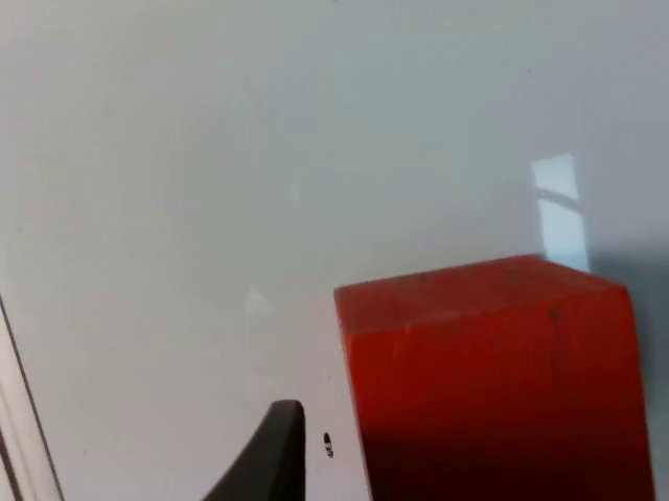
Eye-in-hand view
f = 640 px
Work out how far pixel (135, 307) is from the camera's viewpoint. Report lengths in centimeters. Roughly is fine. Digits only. 16
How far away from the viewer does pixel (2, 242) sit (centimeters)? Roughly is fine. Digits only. 16
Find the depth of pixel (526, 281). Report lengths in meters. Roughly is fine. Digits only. 0.13
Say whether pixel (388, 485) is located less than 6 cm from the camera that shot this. Nope
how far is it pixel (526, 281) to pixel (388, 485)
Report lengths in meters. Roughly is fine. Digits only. 0.05
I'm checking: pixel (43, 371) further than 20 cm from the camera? Nope
